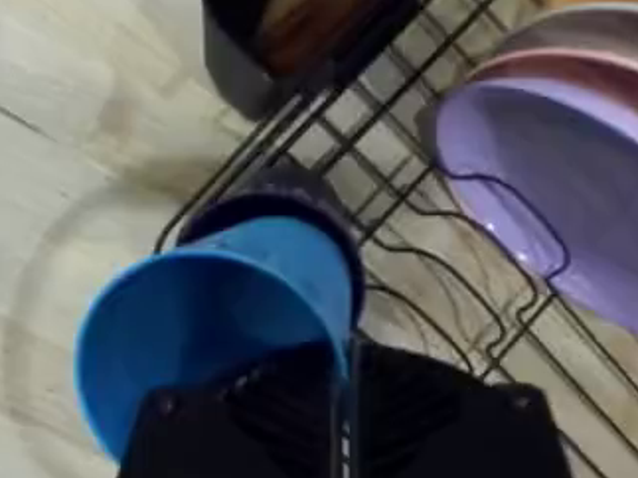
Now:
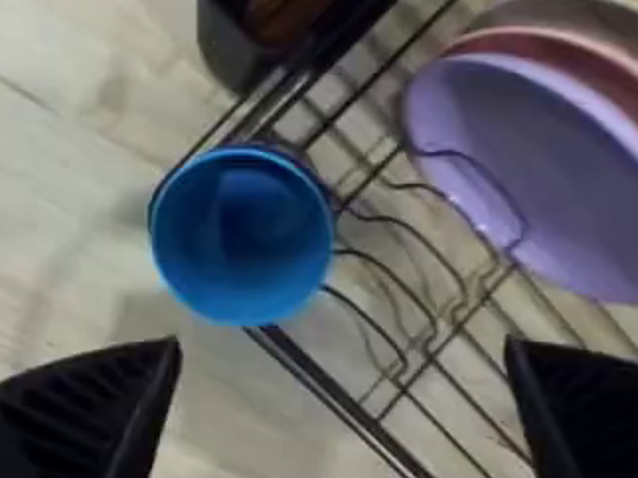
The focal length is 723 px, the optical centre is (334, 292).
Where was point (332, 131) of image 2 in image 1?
[353, 152]
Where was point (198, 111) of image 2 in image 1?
[206, 132]
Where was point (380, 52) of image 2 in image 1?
[403, 65]
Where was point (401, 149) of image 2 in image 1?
[430, 170]
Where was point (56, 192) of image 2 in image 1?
[53, 226]
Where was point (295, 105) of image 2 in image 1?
[312, 126]
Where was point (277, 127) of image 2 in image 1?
[293, 150]
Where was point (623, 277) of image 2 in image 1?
out of view
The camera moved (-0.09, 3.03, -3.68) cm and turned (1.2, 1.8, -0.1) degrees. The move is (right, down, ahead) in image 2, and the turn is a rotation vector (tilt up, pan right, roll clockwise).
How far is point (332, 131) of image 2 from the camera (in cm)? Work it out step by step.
In image 1: (353, 152)
Lens distortion: small
With the camera's turn undone = (353, 152) rotated by (-1.2, -1.8, 0.1) degrees = (330, 168)
Parallax in y = 168 - 131 = 37 px
Pixels from centre = 168 - 292 = -124 px
Depth = (focal length * move down - pixels from centre * move ahead) / parallax = (723 * 3.03 - (-124) * (-3.68)) / 37 = (2190.69 - 456.32) / 37 = 1734.37 / 37 = 46.9 cm
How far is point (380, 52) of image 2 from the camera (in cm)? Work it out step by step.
In image 1: (403, 65)
Lens distortion: small
With the camera's turn undone = (403, 65) rotated by (-1.2, -1.8, 0.1) degrees = (380, 82)
Parallax in y = 82 - 52 = 30 px
Pixels from centre = 82 - 292 = -210 px
Depth = (focal length * move down - pixels from centre * move ahead) / parallax = (723 * 3.03 - (-210) * (-3.68)) / 30 = (2190.69 - 772.8) / 30 = 1417.89 / 30 = 47.3 cm
